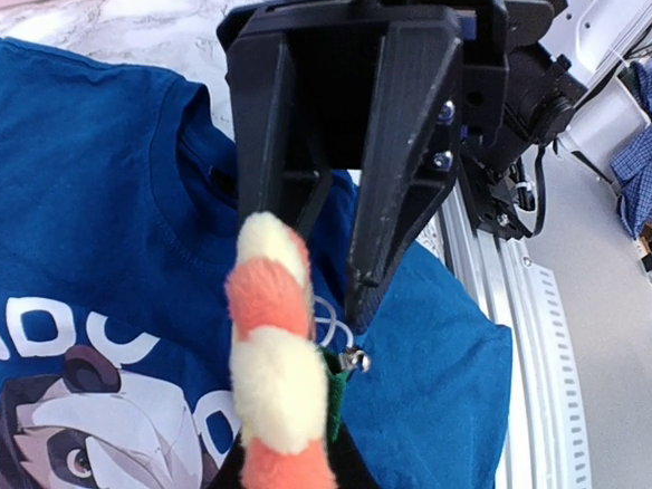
jaw alignment to the clothing at column 88, row 227 (cm) ... left 9.8, up 1.2
